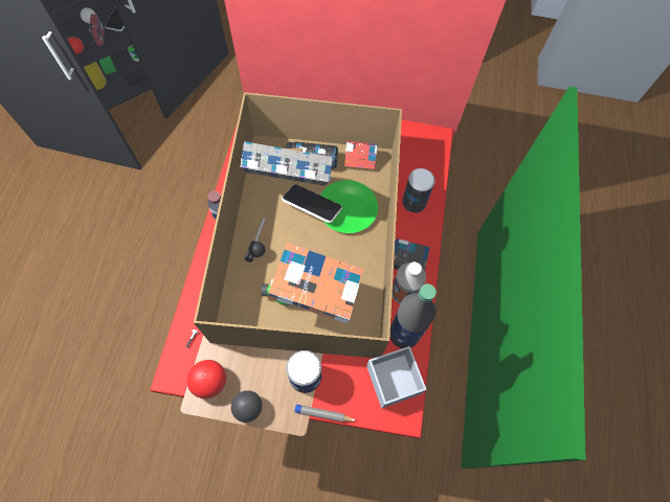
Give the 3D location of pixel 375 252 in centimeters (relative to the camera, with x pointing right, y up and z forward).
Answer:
(10.4, -0.4, 130.3)

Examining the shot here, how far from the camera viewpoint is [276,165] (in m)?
1.14

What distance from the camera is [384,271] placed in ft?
4.18

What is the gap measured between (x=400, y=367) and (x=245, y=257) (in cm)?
46.1

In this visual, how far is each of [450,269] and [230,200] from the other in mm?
1031

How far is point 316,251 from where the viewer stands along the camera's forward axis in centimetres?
130.1

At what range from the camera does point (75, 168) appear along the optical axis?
6.959 feet

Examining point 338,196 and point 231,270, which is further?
point 338,196

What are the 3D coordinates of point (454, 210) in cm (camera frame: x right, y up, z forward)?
(49.6, 16.7, 208.1)

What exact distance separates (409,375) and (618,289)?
122.9cm

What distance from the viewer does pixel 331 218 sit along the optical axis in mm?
1295

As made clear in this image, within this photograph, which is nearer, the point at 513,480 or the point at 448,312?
the point at 513,480

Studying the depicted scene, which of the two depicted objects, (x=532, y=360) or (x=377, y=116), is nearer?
(x=532, y=360)

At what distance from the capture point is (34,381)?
1776 millimetres

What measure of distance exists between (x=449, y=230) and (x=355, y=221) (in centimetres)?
81.9

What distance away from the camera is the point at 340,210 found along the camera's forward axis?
1.32m

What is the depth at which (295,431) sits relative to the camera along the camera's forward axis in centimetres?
112.6
